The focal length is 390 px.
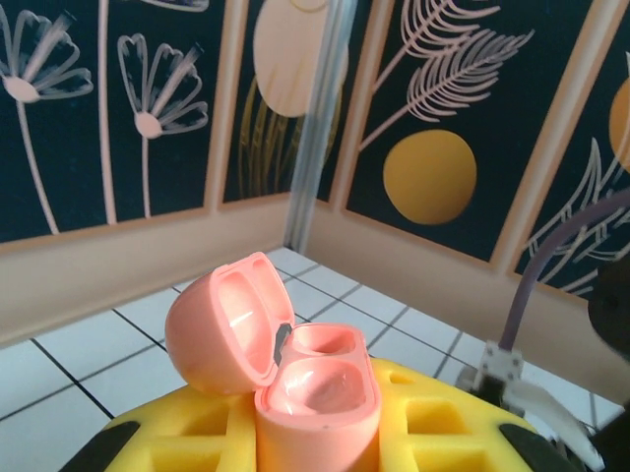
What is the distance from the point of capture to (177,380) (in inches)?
17.44

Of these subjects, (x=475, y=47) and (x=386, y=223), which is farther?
(x=386, y=223)

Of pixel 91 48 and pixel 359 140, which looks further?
pixel 359 140

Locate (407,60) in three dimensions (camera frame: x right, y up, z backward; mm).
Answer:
(173, 328, -714)

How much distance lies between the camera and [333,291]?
717 millimetres

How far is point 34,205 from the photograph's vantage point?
43.9 cm

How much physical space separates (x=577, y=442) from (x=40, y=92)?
0.54 meters

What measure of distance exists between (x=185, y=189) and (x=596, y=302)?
0.56 metres

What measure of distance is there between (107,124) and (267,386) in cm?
50.3

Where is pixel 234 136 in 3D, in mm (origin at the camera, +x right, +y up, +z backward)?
(-133, 174, -663)

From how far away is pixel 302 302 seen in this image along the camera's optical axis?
65.8 cm

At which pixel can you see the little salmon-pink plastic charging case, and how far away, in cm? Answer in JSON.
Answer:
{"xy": [285, 364], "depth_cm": 7.7}

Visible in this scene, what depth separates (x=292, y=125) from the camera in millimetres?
787

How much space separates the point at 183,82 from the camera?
0.54 m

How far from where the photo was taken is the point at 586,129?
590 millimetres

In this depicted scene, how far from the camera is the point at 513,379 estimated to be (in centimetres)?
21.7

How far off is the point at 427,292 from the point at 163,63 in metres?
0.61
